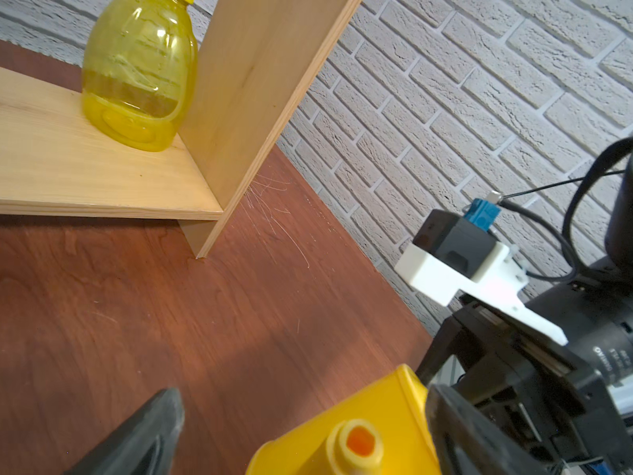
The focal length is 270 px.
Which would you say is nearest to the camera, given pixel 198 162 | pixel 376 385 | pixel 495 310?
pixel 376 385

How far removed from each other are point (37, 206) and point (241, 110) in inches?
6.98

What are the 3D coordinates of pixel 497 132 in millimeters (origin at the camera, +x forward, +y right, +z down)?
(597, 388, -211)

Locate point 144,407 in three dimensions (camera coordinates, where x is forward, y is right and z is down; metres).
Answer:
(0.074, -0.050, 0.046)

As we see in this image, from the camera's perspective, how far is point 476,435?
69 millimetres

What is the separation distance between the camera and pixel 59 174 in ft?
0.624

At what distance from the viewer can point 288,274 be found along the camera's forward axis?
397 millimetres

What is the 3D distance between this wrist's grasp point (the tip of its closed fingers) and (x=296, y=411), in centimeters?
20.1

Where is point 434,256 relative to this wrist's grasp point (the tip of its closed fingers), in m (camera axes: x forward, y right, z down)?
(0.070, 0.074, -0.042)

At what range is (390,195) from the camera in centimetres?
73.5

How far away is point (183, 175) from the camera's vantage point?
0.910 feet

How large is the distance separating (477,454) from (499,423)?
12.5 centimetres

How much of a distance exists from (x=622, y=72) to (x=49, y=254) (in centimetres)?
85.4

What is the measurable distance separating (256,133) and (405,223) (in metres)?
0.548

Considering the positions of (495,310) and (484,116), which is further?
(484,116)

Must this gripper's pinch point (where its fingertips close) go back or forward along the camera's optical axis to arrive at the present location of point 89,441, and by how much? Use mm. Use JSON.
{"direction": "forward", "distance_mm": 67}

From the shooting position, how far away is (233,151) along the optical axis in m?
0.276

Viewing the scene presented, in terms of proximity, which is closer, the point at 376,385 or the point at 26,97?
the point at 376,385

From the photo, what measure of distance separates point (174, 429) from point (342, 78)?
2.833 feet

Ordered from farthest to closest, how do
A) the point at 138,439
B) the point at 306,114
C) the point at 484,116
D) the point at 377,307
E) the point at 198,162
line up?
the point at 306,114
the point at 484,116
the point at 377,307
the point at 198,162
the point at 138,439

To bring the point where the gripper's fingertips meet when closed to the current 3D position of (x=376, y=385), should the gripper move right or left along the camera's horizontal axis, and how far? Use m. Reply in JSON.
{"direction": "right", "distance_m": 0.030}

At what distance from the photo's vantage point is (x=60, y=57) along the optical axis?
41.5 cm

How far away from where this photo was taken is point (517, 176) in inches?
23.03

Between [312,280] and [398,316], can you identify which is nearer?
[312,280]

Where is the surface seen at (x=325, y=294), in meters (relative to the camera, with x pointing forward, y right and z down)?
(0.421, 0.014, 0.085)

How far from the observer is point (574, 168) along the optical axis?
535 millimetres

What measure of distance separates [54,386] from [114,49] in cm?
25.0
